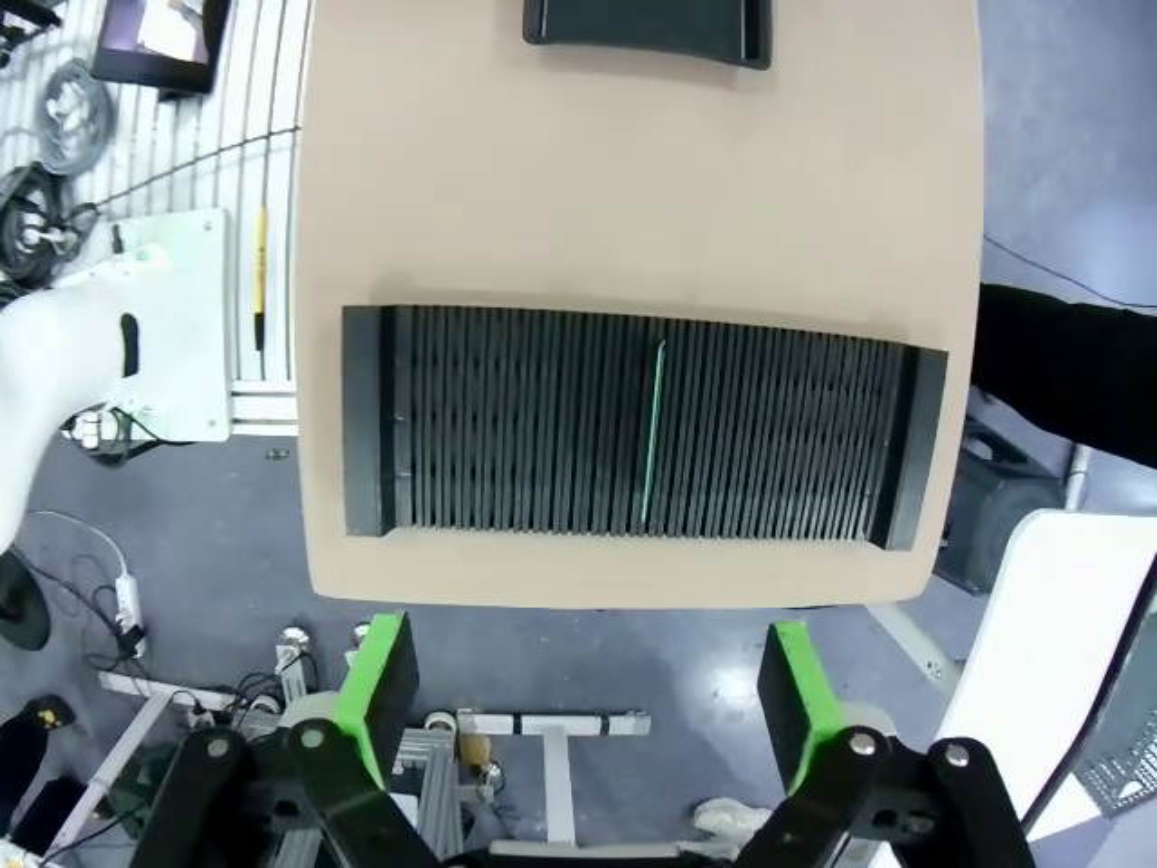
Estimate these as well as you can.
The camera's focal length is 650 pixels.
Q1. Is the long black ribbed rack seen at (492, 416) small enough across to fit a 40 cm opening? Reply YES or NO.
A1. YES

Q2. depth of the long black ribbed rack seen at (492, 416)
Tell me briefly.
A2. Roughly 49.6 cm.

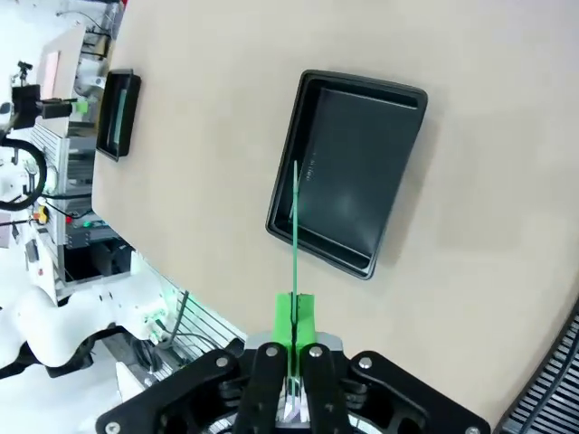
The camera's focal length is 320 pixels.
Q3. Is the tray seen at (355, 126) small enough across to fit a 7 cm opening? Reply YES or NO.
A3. NO

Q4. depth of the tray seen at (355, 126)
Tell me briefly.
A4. Roughly 33.3 cm.

